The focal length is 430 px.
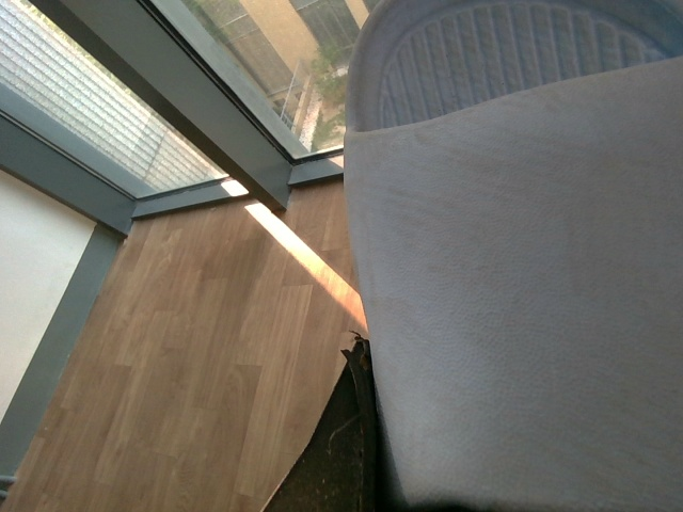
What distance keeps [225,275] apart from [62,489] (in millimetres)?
721

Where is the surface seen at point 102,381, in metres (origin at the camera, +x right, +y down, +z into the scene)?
(-0.723, 0.362, 1.283)

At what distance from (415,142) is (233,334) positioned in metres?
1.06

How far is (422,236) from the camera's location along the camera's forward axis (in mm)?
73

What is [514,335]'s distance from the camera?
0.216 ft

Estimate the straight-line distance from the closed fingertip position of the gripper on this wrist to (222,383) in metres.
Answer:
1.00

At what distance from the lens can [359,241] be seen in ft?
0.26

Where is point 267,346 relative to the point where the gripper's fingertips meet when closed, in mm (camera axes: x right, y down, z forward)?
(-183, 177, 901)

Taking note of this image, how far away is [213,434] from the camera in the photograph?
95.4cm

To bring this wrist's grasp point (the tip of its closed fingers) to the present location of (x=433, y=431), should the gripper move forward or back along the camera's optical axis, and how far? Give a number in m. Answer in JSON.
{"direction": "back", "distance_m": 0.036}

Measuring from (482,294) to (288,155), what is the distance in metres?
1.26

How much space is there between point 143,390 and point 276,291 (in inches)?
18.88

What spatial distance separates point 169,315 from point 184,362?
0.638 feet

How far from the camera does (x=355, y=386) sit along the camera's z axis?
7.3 centimetres

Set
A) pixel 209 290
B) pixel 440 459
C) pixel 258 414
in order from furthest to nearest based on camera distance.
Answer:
pixel 209 290
pixel 258 414
pixel 440 459

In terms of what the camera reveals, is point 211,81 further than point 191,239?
No

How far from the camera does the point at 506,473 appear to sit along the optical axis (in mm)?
60

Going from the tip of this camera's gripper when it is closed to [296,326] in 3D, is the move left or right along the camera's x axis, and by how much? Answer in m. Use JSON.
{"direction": "left", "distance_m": 0.113}

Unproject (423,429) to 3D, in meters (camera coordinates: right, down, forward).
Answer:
(0.013, 0.026, 0.066)

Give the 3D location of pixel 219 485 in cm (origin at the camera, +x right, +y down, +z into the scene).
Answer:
(-25.4, 46.7, 88.2)

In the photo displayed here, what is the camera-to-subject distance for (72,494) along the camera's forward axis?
3.664ft

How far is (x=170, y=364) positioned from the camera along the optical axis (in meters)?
1.15

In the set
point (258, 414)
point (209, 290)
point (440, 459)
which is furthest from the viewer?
point (209, 290)

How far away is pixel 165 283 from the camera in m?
1.35

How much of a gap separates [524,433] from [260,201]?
1225 mm

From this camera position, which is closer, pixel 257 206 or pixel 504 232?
pixel 504 232

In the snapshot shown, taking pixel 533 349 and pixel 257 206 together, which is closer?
pixel 533 349
